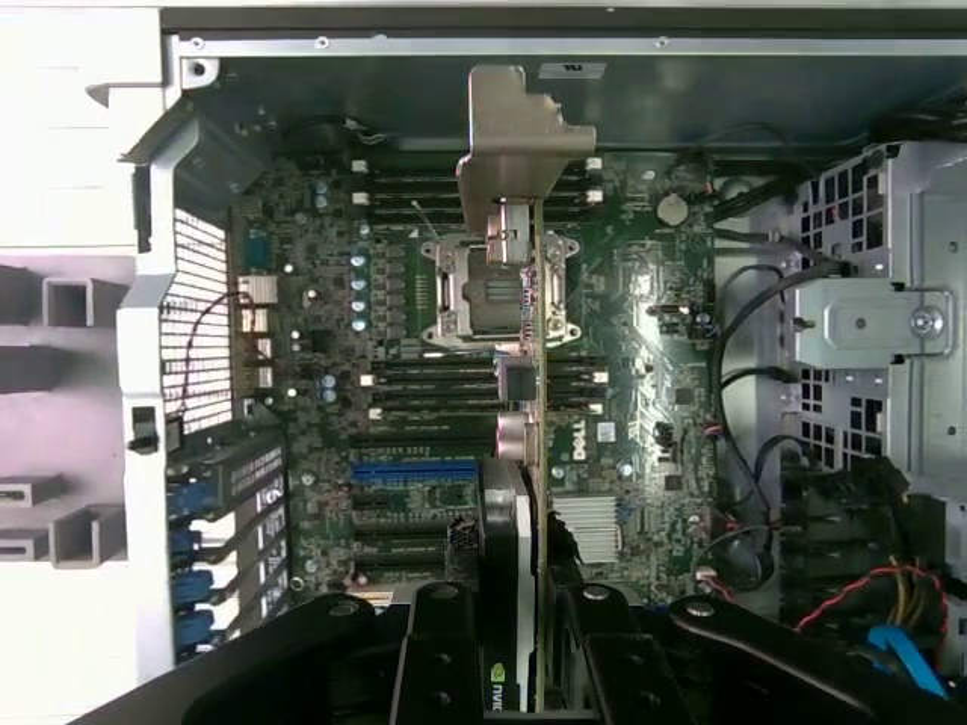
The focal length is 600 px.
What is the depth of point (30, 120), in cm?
39.7
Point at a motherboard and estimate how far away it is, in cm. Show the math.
Pixel: (381, 320)
Opposite edges: (246, 375), (706, 377)
Size in the image = sqrt((706 - 246)^2 + (377 - 375)^2) = 460 px
Physical size ≈ 29.9 cm
Distance from the camera = focal length * physical size / size in the image = 600 * 29.9 / 460 = 39.0 cm
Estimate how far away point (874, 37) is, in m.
0.244
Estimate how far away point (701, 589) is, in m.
0.399
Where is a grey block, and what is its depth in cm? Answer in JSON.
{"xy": [88, 536], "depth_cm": 38.2}
